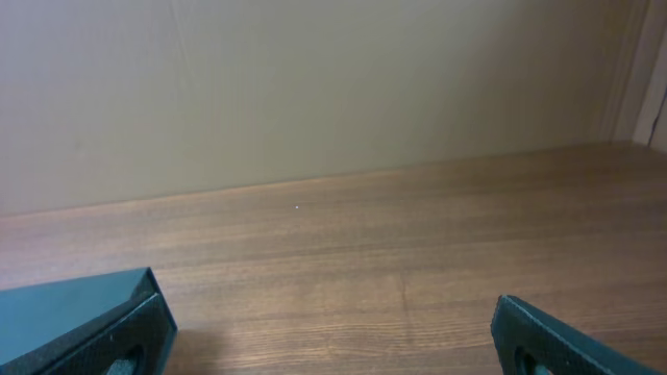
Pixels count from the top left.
### Tell me the distance from the viewpoint to the point at (316, 143).
24.0 inches

### Tell me the distance from the viewpoint to the point at (597, 117).
23.4 inches

### Tell me the distance from the viewpoint to the point at (264, 170).
24.8 inches

